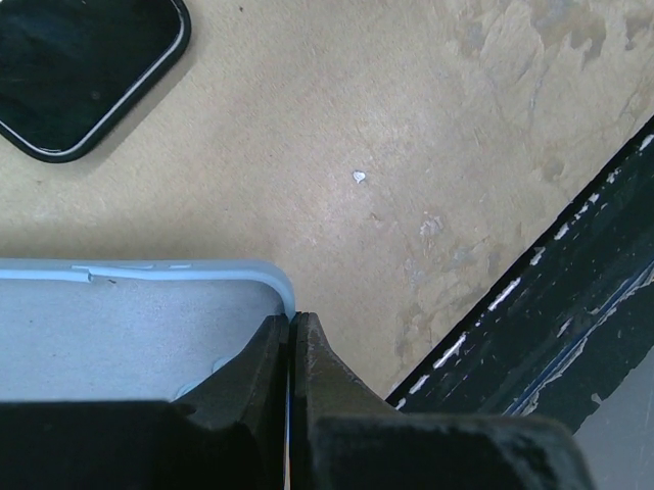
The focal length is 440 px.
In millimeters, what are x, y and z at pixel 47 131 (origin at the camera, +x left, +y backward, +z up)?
(94, -145, 38)

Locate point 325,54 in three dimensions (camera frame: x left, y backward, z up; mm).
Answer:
(1, -180, 78)

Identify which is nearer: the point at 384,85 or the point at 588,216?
the point at 384,85

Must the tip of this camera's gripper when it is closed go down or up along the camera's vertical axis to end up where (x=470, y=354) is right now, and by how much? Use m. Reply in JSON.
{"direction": "down", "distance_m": 0.032}

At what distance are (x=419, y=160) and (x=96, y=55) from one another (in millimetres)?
136

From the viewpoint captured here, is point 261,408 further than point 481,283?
No

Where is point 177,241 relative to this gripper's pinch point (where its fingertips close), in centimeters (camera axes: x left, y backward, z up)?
(5.0, -3.0, 2.8)

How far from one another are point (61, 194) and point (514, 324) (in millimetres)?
224

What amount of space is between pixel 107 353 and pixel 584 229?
24.1 cm

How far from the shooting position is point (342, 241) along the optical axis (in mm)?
201

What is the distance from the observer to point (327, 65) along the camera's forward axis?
0.18 metres

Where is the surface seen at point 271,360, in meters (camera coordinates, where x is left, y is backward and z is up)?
(0.013, -0.099, -0.026)

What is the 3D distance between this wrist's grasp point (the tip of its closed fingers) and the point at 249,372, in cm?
5.6

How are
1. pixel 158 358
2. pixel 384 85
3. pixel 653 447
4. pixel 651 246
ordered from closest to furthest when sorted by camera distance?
pixel 158 358 → pixel 384 85 → pixel 651 246 → pixel 653 447

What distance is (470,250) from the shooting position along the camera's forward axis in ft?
0.73

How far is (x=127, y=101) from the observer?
151 millimetres

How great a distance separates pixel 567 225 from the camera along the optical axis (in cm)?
23.8

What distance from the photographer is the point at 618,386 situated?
0.27 metres

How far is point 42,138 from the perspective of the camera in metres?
0.14

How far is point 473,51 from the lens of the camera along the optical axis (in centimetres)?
20.0

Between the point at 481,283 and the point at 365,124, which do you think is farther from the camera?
the point at 481,283

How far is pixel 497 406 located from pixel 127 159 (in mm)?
228

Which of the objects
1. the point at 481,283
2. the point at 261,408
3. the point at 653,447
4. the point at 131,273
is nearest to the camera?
the point at 261,408

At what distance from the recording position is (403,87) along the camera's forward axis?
7.61 inches

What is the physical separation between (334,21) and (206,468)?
17.5 cm

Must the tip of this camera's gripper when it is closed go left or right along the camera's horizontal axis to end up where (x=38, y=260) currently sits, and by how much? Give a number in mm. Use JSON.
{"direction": "left", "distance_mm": 88}

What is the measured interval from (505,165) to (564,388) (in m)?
0.14
